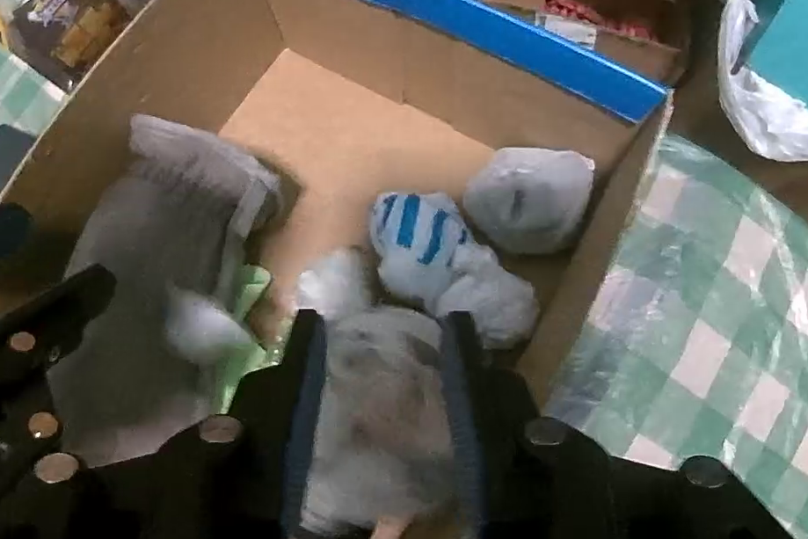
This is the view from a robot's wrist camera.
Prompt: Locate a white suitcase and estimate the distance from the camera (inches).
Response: The camera can't see the white suitcase from here.

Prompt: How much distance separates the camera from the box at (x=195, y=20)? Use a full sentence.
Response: The box at (x=195, y=20) has a depth from the camera of 10.2 inches.

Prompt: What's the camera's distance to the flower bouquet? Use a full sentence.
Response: No flower bouquet in view, so I can't say.

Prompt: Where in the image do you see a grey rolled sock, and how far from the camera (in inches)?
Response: (x=523, y=198), 9.5 inches

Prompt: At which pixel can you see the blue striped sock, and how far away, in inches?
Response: (x=416, y=236), 9.3 inches

